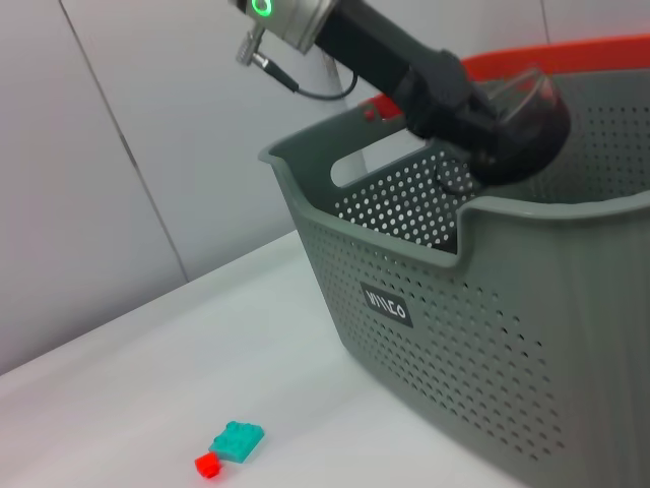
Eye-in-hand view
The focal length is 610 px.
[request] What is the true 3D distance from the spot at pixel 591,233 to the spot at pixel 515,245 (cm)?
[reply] 3.4 cm
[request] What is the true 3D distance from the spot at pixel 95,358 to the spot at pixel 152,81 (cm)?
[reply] 35.6 cm
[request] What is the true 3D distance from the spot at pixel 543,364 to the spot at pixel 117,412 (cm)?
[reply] 44.3 cm
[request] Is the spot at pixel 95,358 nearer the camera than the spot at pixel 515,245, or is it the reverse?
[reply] the spot at pixel 515,245
